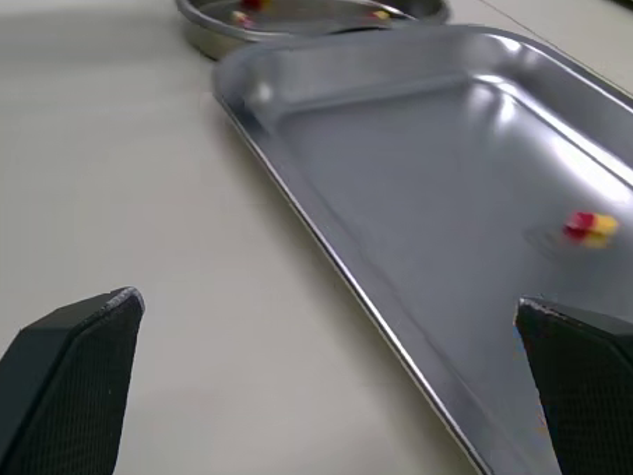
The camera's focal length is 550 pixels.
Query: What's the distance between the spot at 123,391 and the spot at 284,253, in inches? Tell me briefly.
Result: The 3D distance between the spot at 123,391 and the spot at 284,253 comes to 5.1 in.
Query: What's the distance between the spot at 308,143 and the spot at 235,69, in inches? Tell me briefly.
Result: The 3D distance between the spot at 308,143 and the spot at 235,69 comes to 1.9 in.
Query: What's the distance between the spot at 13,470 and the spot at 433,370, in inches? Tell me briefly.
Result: The 3D distance between the spot at 13,470 and the spot at 433,370 comes to 4.8 in.
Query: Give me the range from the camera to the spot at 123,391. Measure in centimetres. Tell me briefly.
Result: The distance from the camera to the spot at 123,391 is 8.6 cm.
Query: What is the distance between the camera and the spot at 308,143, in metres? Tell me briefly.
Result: The spot at 308,143 is at a depth of 0.270 m.
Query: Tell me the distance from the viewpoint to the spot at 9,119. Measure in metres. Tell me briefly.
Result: Seen from the camera, the spot at 9,119 lies at a depth of 0.254 m.
